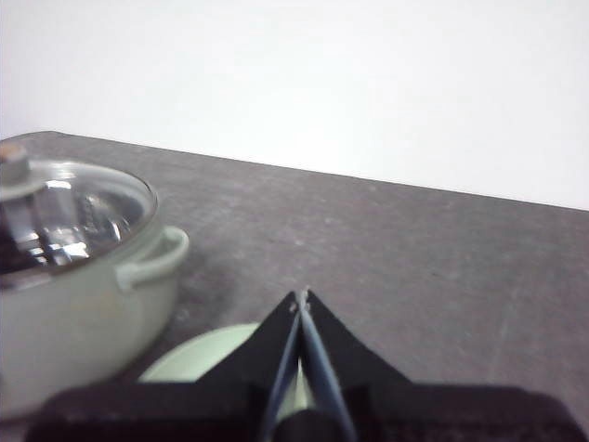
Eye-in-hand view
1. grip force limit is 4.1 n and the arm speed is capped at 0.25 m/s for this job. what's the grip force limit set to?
the grip force limit is 4.1 n.
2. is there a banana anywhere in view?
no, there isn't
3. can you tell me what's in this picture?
a gripper's dark fingers point over a pale green round item on a dark grey surface, with a pale pot with a glass lid on the left and a white wall behind.
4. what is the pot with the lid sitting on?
the dark grey tabletop
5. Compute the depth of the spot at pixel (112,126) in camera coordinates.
Somewhere near 103.4 centimeters.
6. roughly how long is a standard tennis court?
about 23.8 metres
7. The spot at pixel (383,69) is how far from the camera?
72.6 centimeters.
